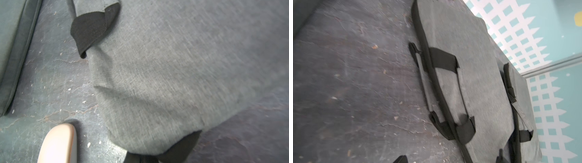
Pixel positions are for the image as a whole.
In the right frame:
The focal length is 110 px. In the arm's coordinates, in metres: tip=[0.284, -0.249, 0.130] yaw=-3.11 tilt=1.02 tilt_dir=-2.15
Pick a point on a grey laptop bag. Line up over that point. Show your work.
Grey laptop bag: pixel (471, 77)
Spot straight below the gripper: (398, 150)
Offset right in the image ≈ 0.145 m
Offset up in the image ≈ 0.149 m
Image right, in the arm's axes = (cos(yaw), sin(yaw)) = (cos(-3.11), sin(-3.11)) = (-1.000, -0.032)
Image up, in the arm's axes = (-sin(yaw), cos(yaw)) = (0.032, -1.000)
Move = offset right × image right + offset up × image up = 0.145 × (-1.000, -0.032) + 0.149 × (0.032, -1.000) = (-0.140, -0.154) m
Target = tip + move = (0.284, -0.249) + (-0.140, -0.154) = (0.144, -0.403) m
Distance to move = √((-0.140)² + (-0.154)²) = 0.208 m
Lined up to begin with (within 0.02 m)? 0.208 ≥ 0.02, so no
